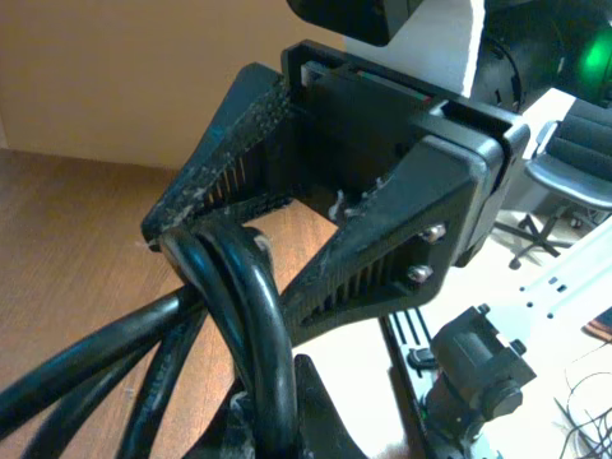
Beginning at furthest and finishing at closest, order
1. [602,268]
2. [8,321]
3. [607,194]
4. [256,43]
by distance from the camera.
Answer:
1. [607,194]
2. [256,43]
3. [8,321]
4. [602,268]

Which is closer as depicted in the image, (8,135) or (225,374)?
(225,374)

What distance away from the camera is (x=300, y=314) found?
4.75 inches

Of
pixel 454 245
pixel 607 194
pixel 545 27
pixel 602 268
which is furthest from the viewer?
pixel 607 194

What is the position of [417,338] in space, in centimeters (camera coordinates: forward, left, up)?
(58.4, -15.5, -15.2)

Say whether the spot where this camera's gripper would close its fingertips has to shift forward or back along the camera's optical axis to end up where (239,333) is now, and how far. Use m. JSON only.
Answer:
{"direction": "back", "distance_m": 0.017}

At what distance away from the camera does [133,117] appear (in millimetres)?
811

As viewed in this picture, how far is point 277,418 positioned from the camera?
0.066 metres

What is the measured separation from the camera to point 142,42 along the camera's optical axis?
73.6cm

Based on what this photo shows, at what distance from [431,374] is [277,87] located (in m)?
0.471

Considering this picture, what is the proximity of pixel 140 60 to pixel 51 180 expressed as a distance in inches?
11.10

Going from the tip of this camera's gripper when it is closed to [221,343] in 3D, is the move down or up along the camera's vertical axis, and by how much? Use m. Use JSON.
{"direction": "down", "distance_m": 0.114}

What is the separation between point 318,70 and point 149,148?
767 millimetres

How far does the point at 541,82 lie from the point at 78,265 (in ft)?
1.998

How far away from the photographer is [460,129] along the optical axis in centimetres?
13.1

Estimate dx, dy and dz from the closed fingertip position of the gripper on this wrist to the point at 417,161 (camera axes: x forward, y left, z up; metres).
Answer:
(0.030, -0.039, 0.054)

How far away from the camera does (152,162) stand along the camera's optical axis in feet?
2.840

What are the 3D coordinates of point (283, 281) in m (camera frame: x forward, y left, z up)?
(0.655, 0.036, -0.082)

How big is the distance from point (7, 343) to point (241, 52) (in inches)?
23.29

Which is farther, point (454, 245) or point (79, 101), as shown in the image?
point (79, 101)

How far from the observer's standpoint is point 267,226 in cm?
76.9

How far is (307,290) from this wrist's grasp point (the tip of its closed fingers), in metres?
0.028

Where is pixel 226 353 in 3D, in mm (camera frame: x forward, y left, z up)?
(523, 102, -158)

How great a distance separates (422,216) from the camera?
121 millimetres

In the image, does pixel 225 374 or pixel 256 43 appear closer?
pixel 225 374

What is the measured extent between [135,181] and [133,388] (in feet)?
1.539

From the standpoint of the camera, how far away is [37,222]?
25.81 inches
